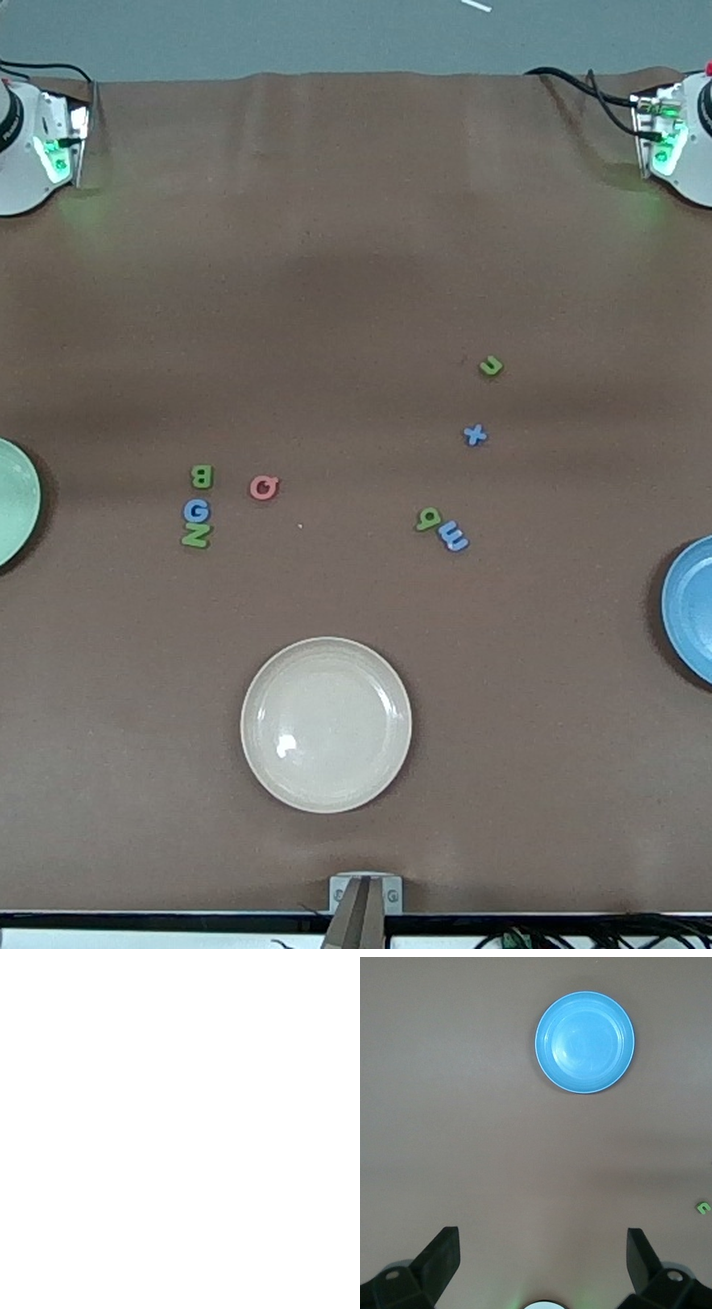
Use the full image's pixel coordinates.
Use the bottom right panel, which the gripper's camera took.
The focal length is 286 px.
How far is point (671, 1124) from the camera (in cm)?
61.3
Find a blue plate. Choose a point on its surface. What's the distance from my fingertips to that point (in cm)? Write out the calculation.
Where the fingertips would meet: at (542, 1244), depth ≈ 16.4 cm
Blue plate: at (585, 1042), depth ≈ 58.8 cm
Forward = object depth - fingertip depth = 58.8 - 16.4 = 42.4 cm
Right of the fingertips ≈ 6.1 cm
Down from the fingertips ≈ -25.7 cm
Straight-line distance = √(forward² + right² + down²) = √(42.4² + 6.1² + (-25.7)²) = 50.0 cm
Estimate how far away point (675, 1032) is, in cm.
58.4
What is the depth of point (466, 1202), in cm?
65.9
